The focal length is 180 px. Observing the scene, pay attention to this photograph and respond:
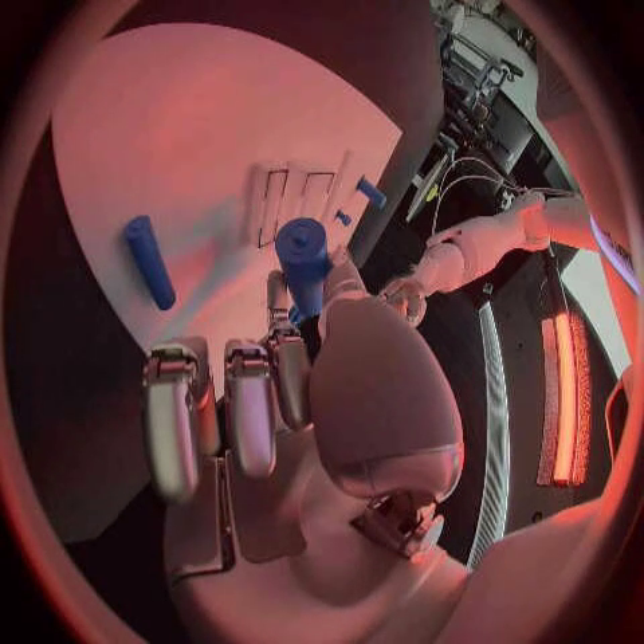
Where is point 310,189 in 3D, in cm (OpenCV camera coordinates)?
(-0.6, -9.1, 14.1)

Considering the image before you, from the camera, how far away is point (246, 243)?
0.146 m

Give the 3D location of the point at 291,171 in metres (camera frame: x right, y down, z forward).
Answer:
(-0.019, -0.088, 0.115)

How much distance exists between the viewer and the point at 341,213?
23.3 cm

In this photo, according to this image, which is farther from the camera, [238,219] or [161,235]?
[238,219]

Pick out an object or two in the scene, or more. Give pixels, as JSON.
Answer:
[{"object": "blue peg", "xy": [303, 256]}]

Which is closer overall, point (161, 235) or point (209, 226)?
point (161, 235)

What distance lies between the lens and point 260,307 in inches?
9.50

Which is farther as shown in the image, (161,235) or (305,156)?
(305,156)

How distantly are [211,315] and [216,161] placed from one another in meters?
0.117

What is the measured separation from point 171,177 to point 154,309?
0.241 feet

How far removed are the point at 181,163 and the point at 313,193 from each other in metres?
0.111

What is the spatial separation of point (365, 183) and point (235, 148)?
19.4 centimetres

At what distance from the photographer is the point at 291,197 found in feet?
0.436

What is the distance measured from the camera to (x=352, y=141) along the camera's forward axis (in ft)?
0.529

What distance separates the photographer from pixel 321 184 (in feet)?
0.476

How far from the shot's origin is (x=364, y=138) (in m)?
0.173

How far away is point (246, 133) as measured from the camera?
8.1 cm
